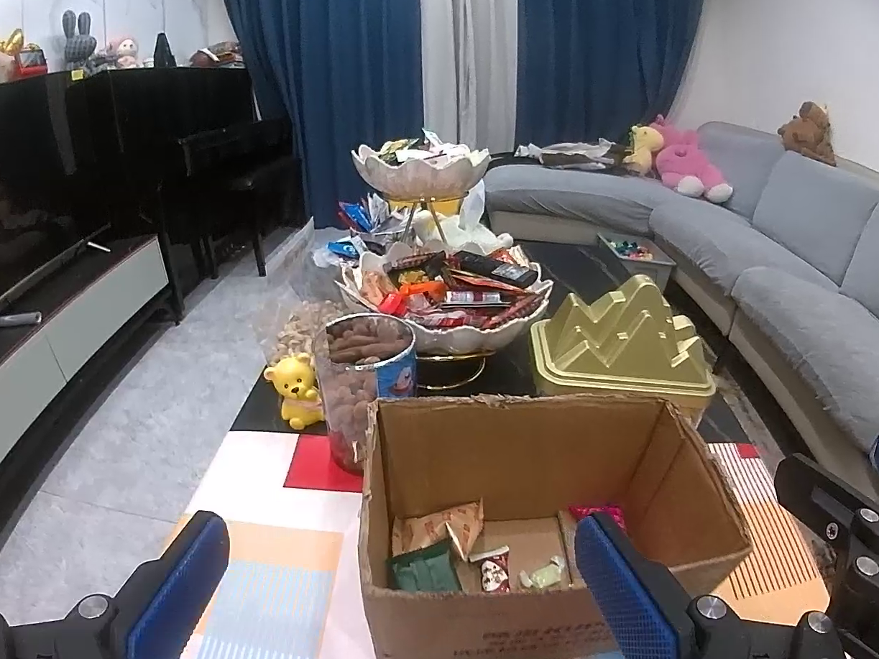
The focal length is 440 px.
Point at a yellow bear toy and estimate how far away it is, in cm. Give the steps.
Position in the image: (292, 378)
Endpoints: (283, 358), (312, 424)
Size in the image = √((312 - 283)² + (424 - 358)²) = 72 px
Physical size ≈ 8.6 cm
Depth = focal length × physical size / size in the image = 440 × 8.6 / 72 = 52.6 cm
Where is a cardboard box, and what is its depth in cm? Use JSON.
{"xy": [532, 459], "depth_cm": 34.2}
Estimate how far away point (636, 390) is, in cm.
39.7
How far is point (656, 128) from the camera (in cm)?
193.7
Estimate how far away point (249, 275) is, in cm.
203.1
